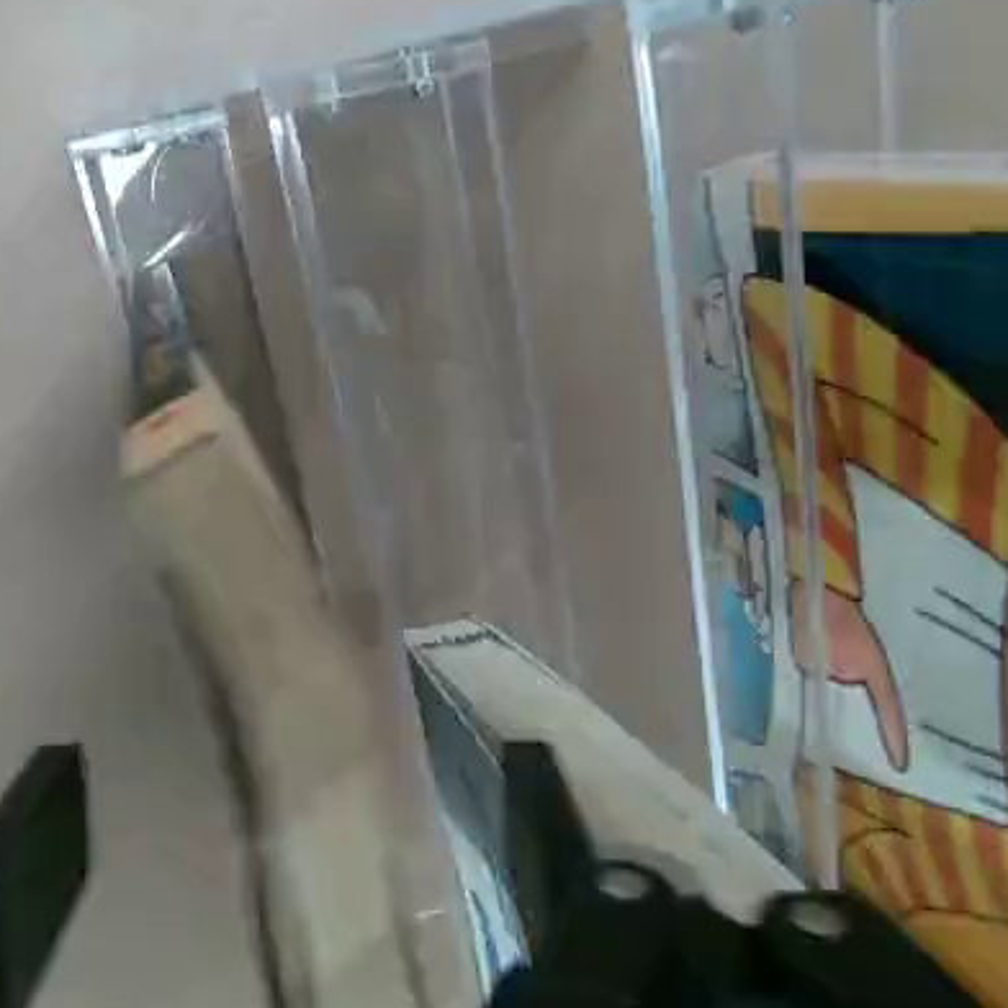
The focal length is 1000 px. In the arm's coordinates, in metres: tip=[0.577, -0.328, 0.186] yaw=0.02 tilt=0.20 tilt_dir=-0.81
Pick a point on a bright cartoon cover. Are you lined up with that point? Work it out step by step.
Bright cartoon cover: pixel (988, 302)
Spot straight below the gripper: (274, 568)
Error right in the image ~ 0.072 m
Error up in the image ~ 0.077 m
Image right, in the arm's axes = (cos(yaw), sin(yaw)) = (cos(0.02), sin(0.02)) = (1.000, 0.020)
Image up, in the arm's axes = (-sin(yaw), cos(yaw)) = (-0.020, 1.000)
Move = error right * image right + error up * image up = 0.072 * (1.000, 0.020) + 0.077 * (-0.020, 1.000) = (0.070, 0.078) m
Target = tip + move = (0.577, -0.328) + (0.070, 0.078) = (0.647, -0.250) m
Length of the move = sqrt(0.070**2 + 0.078**2) = 0.105 m
Lined up (within 0.02 m)? 0.105 >= 0.02, so no
